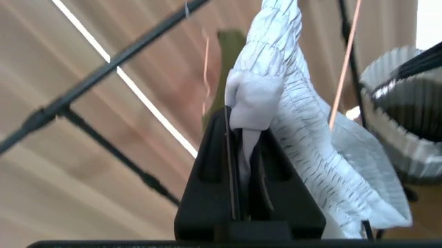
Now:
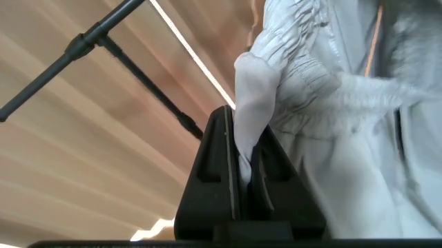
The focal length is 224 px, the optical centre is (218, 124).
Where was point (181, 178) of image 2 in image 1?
[148, 234]
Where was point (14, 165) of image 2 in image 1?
out of view
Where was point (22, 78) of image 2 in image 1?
out of view
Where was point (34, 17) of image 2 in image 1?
out of view
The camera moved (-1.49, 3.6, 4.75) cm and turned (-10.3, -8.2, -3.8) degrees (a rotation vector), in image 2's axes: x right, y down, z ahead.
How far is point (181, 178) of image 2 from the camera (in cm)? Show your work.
Same point in image 1: (148, 234)
Lens distortion: small
Without the rotation = (148, 234) rotated by (10.3, 8.2, 3.8) degrees = (180, 182)
Parallax in y = 182 - 178 = 4 px, too small to triangulate
Depth by eye ≈ 101.2 cm
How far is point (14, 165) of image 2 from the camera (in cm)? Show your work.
Same point in image 1: out of view, so can't triangulate
Depth by eye ≈ 75.4 cm
